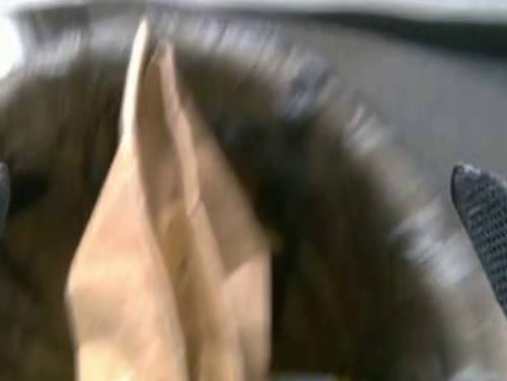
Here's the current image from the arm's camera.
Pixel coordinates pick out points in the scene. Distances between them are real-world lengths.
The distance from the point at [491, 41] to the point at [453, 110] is 8.5 cm.
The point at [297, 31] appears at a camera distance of 77.3 cm.
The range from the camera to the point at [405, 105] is 69.6 cm.
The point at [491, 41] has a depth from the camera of 57.0 cm.
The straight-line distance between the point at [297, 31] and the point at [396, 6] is 22.8 cm.
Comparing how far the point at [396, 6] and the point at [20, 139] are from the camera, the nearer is the point at [20, 139].
